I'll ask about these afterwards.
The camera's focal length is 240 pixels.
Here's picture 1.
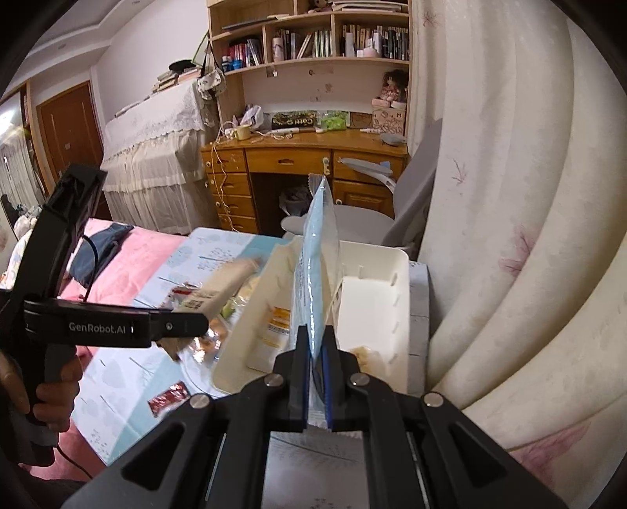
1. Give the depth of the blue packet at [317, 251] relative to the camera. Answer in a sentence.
I'd estimate 4.9 inches.
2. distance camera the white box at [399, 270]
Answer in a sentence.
That's 16.8 inches.
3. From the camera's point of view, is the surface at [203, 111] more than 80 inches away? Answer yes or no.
no
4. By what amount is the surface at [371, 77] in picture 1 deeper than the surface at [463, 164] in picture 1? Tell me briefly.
Around 30.2 inches deeper.
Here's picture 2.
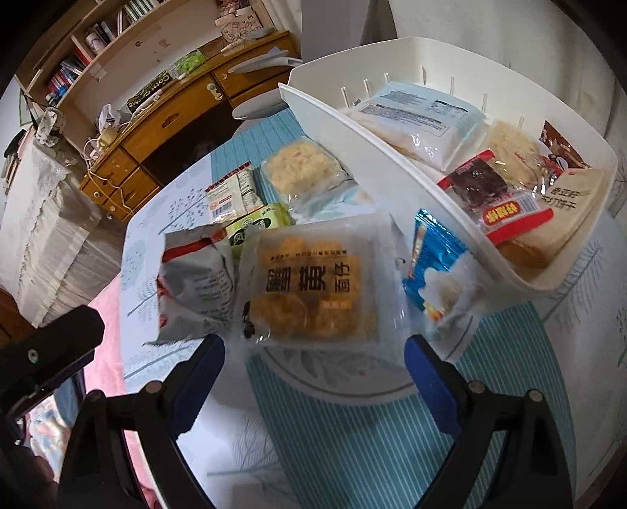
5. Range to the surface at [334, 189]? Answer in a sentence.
The camera is 8.3 inches from the surface at [334, 189].
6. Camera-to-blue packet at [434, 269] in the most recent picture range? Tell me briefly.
Close to 4.1 inches.
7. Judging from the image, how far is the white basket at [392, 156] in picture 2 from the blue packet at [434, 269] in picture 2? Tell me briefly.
Just about 2.4 inches.
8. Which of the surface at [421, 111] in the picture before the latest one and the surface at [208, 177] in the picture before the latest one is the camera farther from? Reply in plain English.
Probably the surface at [208, 177] in the picture before the latest one.
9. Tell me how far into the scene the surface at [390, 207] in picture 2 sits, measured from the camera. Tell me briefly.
Maybe 6.7 inches.
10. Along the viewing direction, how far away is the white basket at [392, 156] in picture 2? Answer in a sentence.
I'd estimate 4.3 inches.
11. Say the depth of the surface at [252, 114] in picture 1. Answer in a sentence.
It's roughly 47.1 inches from the lens.
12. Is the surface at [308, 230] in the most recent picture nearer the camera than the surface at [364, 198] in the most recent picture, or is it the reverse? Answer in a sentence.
The surface at [308, 230] in the most recent picture is closest.
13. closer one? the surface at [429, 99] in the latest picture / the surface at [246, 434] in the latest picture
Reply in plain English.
The surface at [246, 434] in the latest picture, by the look of it.
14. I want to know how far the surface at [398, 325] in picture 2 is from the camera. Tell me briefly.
Somewhere near 5.4 inches.
